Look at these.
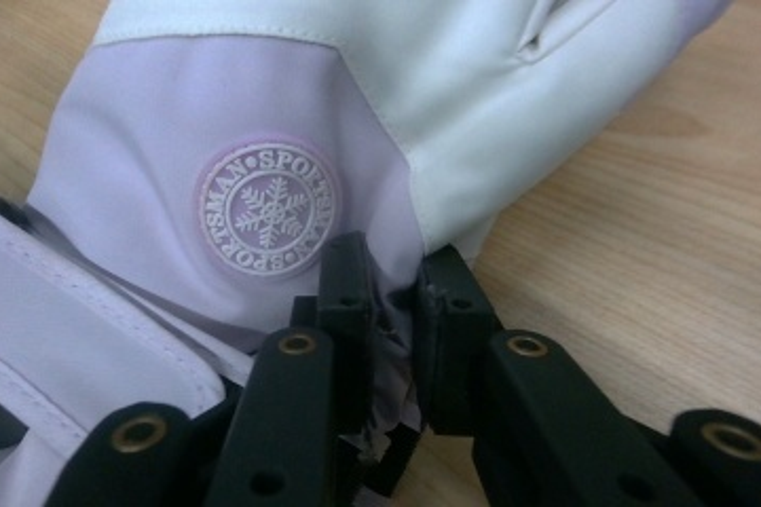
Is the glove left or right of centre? left
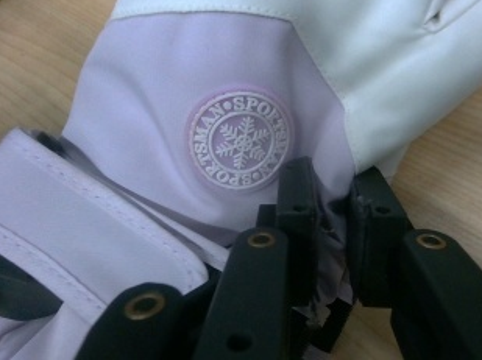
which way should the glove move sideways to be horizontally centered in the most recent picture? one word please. right
